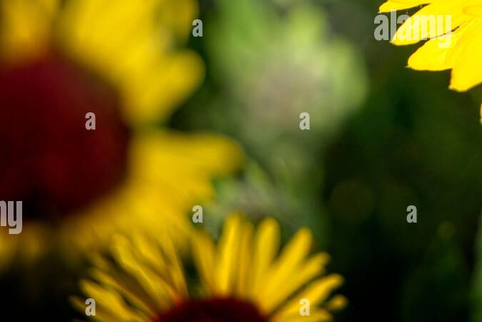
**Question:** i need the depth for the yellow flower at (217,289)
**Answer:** Looks like 19.9cm.

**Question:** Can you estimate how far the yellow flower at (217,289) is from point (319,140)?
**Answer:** Around 4.4cm, point to point.

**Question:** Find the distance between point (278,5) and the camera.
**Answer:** Its depth is about 24.4cm.

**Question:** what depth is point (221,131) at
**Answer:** About 23.7cm.

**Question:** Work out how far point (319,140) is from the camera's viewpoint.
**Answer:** It's about 23.5cm away.

